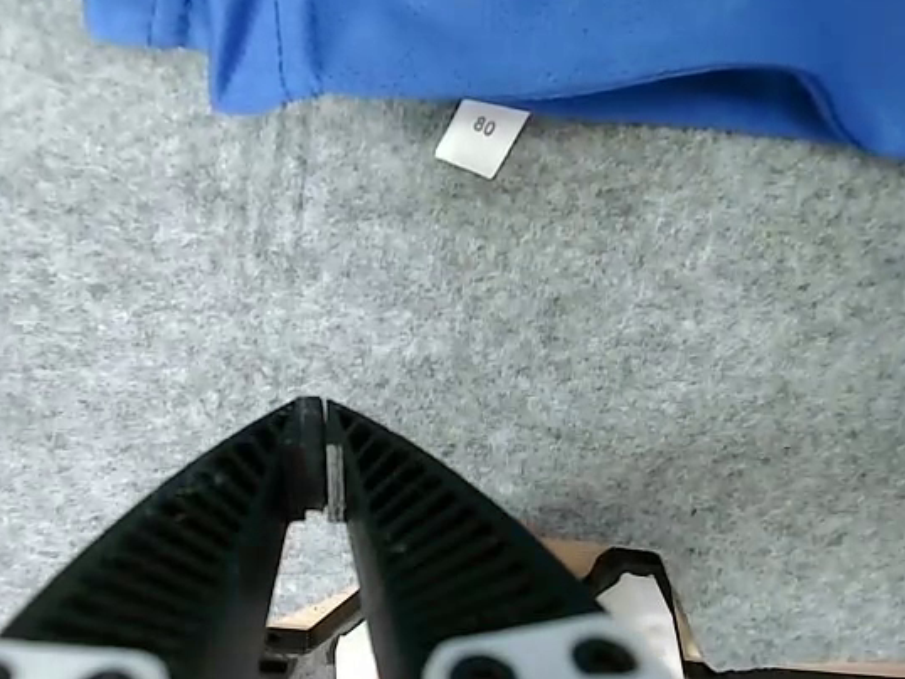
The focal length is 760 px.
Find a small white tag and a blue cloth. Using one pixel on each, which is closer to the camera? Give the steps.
Small white tag: at (483, 128), depth ~ 15.7 cm
Blue cloth: at (756, 17), depth ~ 13.0 cm
Comparison: 13.0 < 15.7
Answer: blue cloth
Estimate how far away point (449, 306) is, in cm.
17.9
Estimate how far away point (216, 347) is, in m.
0.181
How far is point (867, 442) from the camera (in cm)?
20.5
